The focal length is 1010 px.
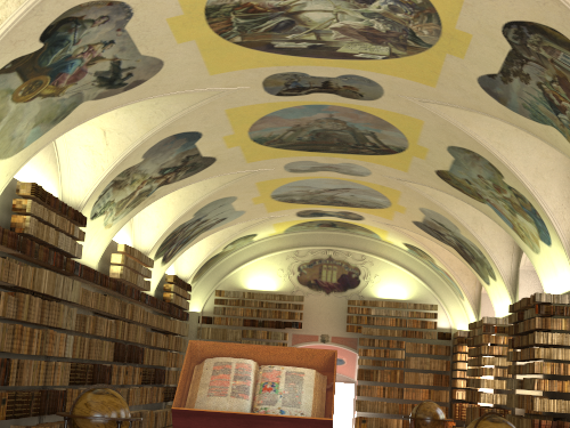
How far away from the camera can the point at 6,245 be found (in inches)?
661

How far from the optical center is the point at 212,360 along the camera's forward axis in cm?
833

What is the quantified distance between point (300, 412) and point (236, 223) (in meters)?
26.8

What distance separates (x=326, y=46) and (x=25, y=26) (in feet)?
18.7

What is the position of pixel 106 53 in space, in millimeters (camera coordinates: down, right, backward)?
(-2595, -2876, -16279)

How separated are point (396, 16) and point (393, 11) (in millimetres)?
175

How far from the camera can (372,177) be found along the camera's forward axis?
92.8 feet

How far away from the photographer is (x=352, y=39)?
17.2 meters

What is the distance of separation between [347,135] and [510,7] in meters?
10.2

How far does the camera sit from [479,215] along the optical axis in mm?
28306

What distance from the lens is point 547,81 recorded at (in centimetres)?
1565

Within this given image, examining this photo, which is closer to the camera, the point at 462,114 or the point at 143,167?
the point at 462,114

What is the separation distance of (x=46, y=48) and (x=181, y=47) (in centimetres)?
282

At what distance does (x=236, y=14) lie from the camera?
52.9 ft

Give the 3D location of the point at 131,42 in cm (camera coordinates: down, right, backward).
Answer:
(-277, -248, -1630)

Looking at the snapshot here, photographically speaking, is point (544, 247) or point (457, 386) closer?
point (544, 247)

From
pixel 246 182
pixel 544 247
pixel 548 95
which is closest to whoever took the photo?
pixel 548 95

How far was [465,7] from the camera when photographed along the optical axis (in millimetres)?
14587

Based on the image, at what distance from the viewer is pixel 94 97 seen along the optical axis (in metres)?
17.8

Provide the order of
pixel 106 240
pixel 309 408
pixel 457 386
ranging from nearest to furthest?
pixel 309 408 → pixel 106 240 → pixel 457 386

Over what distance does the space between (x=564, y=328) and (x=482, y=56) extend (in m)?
7.29

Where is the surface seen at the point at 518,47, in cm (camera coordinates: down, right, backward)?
(-251, 352, -1512)

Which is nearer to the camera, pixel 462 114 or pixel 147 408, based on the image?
pixel 462 114
